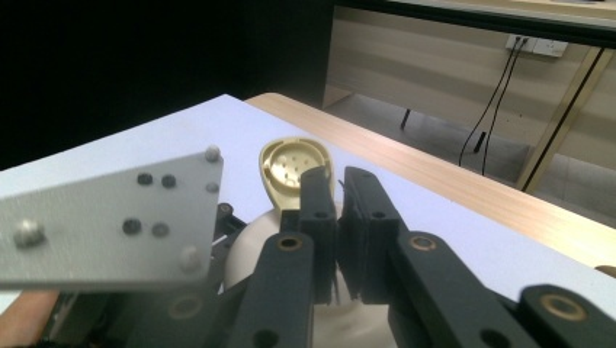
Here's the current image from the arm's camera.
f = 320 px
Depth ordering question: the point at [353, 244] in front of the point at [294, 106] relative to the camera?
Yes
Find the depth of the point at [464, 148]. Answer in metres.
1.556 m
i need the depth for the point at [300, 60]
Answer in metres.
1.181 m
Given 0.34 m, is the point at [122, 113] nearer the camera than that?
No
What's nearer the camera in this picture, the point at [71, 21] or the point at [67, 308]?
The point at [67, 308]
